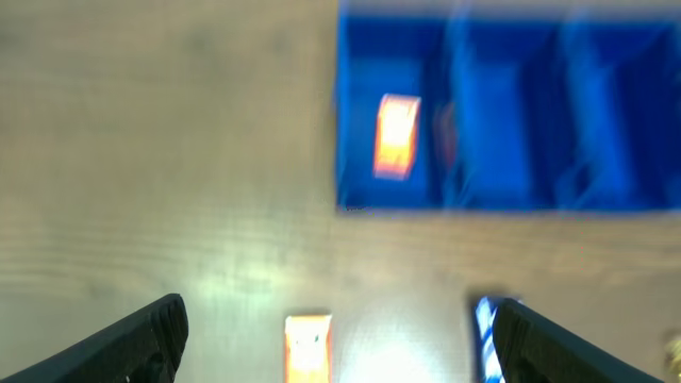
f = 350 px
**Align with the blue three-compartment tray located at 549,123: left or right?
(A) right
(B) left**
A

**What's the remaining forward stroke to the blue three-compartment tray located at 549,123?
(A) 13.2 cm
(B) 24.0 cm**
B

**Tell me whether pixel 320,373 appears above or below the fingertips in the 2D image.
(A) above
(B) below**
B

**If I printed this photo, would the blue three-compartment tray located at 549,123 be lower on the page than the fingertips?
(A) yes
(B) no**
B

